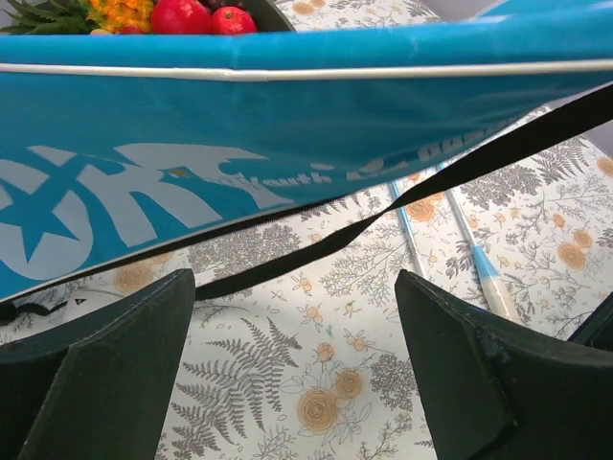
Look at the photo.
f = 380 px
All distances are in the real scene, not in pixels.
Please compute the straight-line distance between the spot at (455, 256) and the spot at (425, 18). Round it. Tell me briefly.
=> Best guess: 21 in.
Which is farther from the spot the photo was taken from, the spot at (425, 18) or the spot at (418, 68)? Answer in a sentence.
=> The spot at (425, 18) is the more distant one.
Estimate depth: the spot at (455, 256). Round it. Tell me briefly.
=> 19 in, roughly.
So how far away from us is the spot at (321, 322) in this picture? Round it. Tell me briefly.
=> Estimated at 16 in.
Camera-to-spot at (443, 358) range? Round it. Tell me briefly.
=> 4 in from the camera.
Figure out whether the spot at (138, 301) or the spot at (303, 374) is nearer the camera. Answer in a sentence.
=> The spot at (138, 301) is the nearer one.
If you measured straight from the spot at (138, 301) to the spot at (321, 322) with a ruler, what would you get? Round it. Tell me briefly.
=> Best guess: 13 in.
